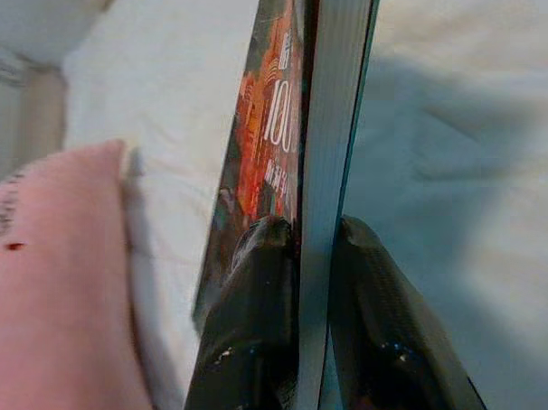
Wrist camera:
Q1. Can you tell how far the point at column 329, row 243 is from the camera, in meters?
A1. 0.083 m

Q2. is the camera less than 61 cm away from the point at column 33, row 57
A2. Nope

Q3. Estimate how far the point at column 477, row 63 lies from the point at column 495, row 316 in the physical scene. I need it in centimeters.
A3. 11.7 cm

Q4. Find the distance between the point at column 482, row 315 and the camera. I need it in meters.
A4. 0.140 m

